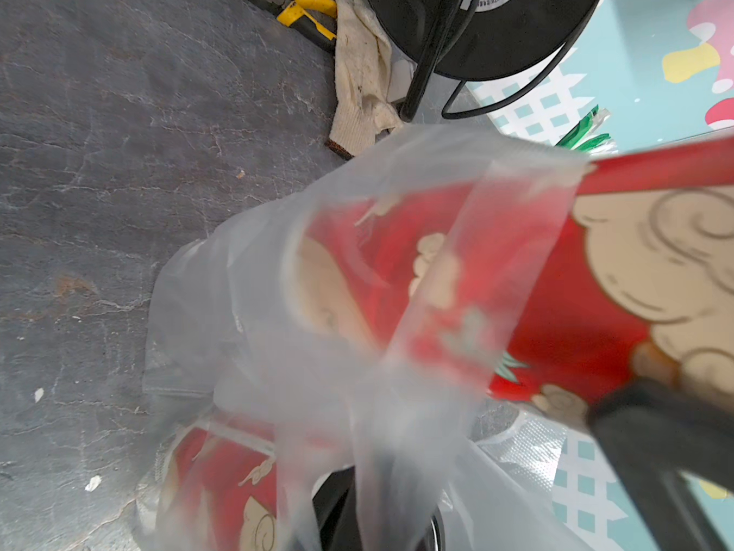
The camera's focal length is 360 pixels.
The depth of point (54, 532) is 0.21 m.
The z-distance from the camera to point (468, 42) is 0.38 m.
From where the picture was taken, point (21, 270) is about 0.21 m away.
The real-world distance between point (69, 330) and point (707, 306) is approximately 0.28 m.
Measured in 3D, the distance from point (196, 104) to point (54, 532) is 0.27 m.
The picture puts point (196, 104) at a depth of 0.29 m.
Of point (707, 306) and point (108, 347), the camera is closer to point (707, 306).
As far as I can tell, point (69, 330) is 0.22 m from the camera.
